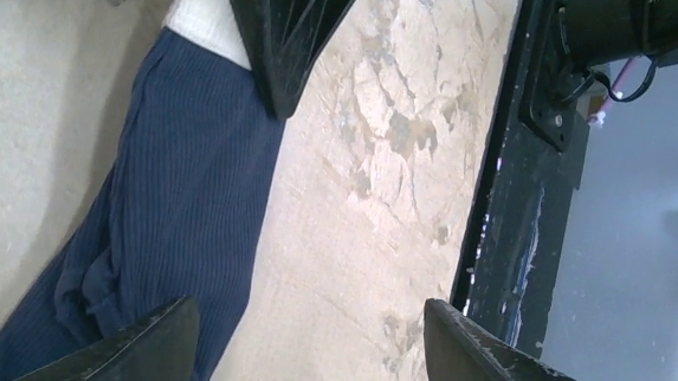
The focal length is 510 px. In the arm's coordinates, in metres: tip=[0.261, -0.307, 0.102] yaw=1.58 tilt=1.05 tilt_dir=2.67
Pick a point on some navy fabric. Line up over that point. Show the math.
Navy fabric: pixel (162, 245)
Where the gripper would land: (206, 290)
Error right in the picture: about -0.018 m
Error up in the picture: about 0.018 m
Picture right, in the arm's axes = (cos(yaw), sin(yaw)) = (cos(1.58), sin(1.58)) = (-0.009, 1.000)
Picture up, in the arm's axes = (-sin(yaw), cos(yaw)) = (-1.000, -0.009)
Move = error right * picture right + error up * picture up = -0.018 * (-0.009, 1.000) + 0.018 * (-1.000, -0.009) = (-0.018, -0.018) m
Goal = tip + move = (0.261, -0.307) + (-0.018, -0.018) = (0.243, -0.325) m
Length of the move = sqrt((-0.018)^2 + (-0.018)^2) = 0.025 m
Already lined up (within 0.02 m)? 0.025 >= 0.02, so no
